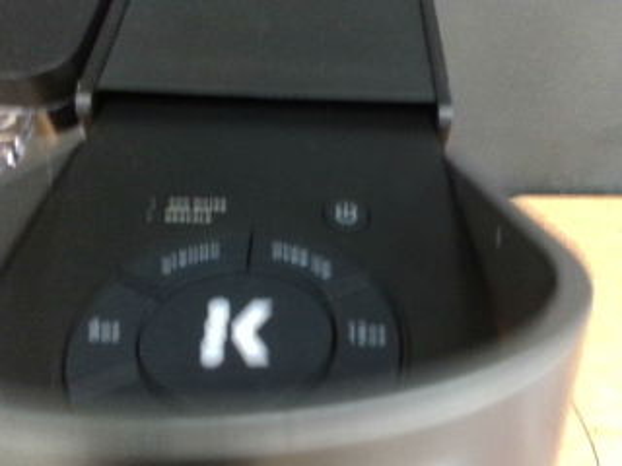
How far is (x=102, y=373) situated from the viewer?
0.411 ft

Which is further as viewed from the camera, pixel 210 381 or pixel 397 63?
pixel 397 63

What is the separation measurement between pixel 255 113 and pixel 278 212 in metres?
0.04

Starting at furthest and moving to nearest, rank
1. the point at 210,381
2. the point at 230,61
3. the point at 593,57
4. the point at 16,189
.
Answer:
the point at 593,57 > the point at 230,61 > the point at 16,189 > the point at 210,381

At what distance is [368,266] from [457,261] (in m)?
0.02

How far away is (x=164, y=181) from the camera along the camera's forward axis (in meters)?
0.16

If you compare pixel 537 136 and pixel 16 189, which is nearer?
pixel 16 189

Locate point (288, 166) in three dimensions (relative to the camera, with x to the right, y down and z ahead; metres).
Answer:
(-0.009, -0.019, 0.167)

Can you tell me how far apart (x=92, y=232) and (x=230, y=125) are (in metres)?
0.05

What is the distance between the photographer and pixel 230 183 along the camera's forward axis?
0.16 meters

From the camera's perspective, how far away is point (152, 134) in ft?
0.57

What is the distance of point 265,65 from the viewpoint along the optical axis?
19.7 cm

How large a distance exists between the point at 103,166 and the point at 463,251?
0.10m

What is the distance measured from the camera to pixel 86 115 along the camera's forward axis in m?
0.18

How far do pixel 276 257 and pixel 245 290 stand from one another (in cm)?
1.2

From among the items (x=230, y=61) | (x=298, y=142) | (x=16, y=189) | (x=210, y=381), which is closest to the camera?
(x=210, y=381)

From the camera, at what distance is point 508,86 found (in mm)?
510

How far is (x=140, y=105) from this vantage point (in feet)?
0.60

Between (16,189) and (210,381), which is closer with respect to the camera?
(210,381)

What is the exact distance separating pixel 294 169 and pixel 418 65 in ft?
0.21

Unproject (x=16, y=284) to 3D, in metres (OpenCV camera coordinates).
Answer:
(-0.071, 0.012, 0.140)

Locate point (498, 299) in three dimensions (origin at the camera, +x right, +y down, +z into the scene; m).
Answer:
(0.042, 0.016, 0.140)

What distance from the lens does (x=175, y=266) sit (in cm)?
14.2
